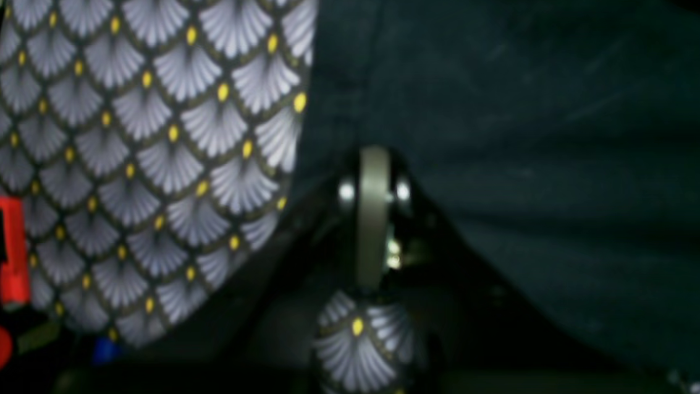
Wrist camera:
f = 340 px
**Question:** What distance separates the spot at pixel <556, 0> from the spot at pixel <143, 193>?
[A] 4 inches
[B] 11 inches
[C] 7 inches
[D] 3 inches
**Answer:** C

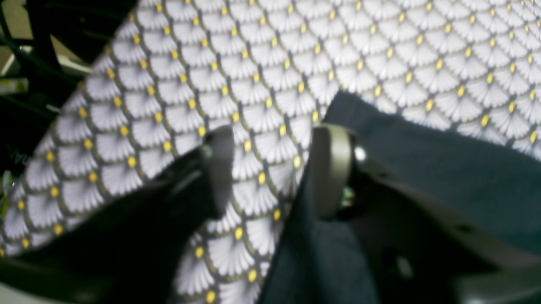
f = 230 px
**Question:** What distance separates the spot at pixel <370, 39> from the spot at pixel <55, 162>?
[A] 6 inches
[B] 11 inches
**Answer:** B

